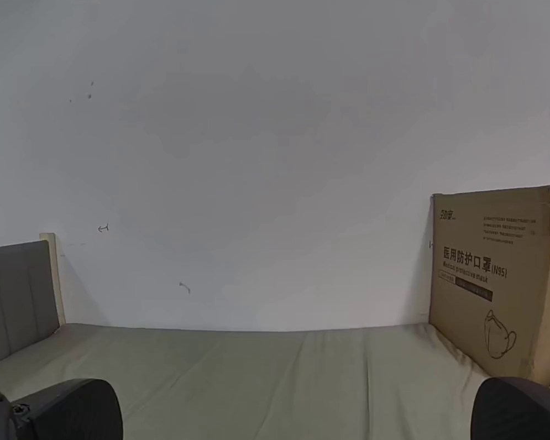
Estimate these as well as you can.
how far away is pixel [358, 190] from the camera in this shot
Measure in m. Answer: Its depth is about 1.075 m.
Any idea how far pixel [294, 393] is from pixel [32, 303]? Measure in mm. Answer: approx 993 mm
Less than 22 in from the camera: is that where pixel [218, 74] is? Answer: No
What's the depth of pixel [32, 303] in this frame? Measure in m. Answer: About 0.925 m from the camera.
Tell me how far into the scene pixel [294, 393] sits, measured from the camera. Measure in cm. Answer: 66.8 cm.
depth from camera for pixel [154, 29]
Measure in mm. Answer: I'd say 1084 mm.
